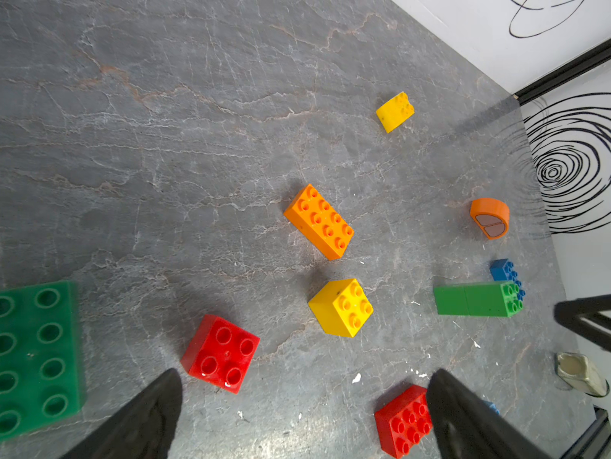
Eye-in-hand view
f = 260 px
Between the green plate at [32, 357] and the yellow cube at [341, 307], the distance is 176 millimeters.
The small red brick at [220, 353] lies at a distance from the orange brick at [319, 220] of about 126 millimeters.
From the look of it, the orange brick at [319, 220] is 228 millimeters from the camera.
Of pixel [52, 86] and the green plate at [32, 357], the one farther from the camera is pixel [52, 86].
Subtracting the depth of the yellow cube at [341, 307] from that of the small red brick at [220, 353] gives -51 millimeters.
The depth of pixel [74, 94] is 171 millimeters.
